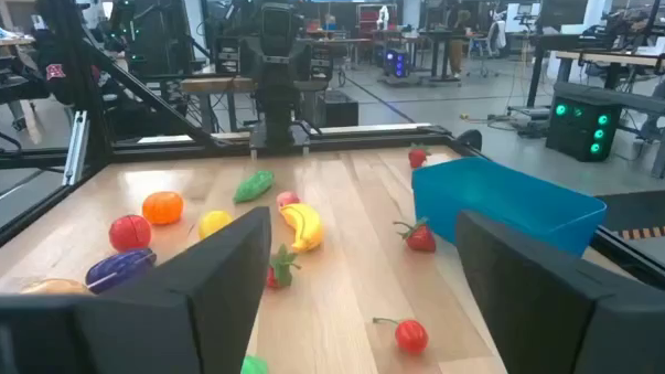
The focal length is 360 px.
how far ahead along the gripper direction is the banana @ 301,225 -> 28.8 centimetres.
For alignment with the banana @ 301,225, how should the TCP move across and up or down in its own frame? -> Left by 4.3 centimetres, then down by 15.5 centimetres.
